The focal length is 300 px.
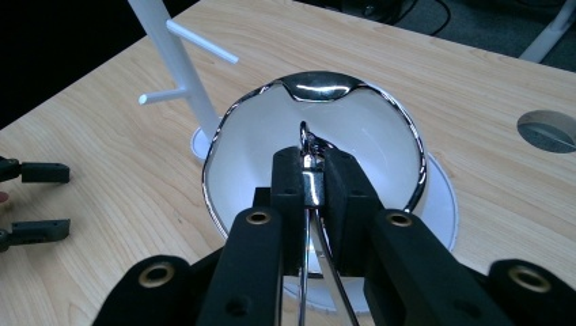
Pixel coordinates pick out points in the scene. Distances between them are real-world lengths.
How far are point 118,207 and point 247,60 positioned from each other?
9.52 inches

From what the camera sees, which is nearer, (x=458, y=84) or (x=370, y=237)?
(x=370, y=237)

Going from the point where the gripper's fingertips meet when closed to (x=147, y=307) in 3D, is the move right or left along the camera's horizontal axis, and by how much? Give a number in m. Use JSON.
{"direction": "left", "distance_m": 0.033}

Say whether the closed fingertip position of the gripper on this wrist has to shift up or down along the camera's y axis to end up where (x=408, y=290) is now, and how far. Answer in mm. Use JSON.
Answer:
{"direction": "down", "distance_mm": 17}

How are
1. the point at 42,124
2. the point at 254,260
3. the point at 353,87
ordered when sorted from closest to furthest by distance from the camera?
the point at 254,260 → the point at 353,87 → the point at 42,124

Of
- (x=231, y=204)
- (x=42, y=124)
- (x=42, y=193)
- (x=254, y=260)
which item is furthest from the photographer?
(x=42, y=124)

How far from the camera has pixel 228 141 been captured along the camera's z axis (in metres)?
0.20

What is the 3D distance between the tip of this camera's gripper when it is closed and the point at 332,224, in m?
0.03

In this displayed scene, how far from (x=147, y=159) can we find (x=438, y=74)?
33.3 cm

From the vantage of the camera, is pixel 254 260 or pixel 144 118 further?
pixel 144 118

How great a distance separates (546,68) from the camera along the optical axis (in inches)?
11.69

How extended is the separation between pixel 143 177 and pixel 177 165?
0.04 meters

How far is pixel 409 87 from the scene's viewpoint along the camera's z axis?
1.036 ft

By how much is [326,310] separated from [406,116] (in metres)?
0.14

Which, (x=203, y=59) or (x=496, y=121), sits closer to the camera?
(x=496, y=121)

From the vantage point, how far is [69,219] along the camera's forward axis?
0.904 feet

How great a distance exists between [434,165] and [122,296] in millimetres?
242

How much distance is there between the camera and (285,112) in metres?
0.21

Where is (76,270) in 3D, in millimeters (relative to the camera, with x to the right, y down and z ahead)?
(-188, 97, 262)

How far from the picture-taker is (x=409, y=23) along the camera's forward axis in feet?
4.85

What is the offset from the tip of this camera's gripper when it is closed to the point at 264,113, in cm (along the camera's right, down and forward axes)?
(-2.5, -4.1, 9.2)

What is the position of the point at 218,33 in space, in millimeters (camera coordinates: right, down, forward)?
(-108, -201, 458)

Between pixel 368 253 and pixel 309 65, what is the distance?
12.80 inches

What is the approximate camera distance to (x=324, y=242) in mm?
90

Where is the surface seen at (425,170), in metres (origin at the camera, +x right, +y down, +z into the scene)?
(0.071, 0.004, 0.152)

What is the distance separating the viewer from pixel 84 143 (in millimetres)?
363

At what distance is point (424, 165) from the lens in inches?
5.99
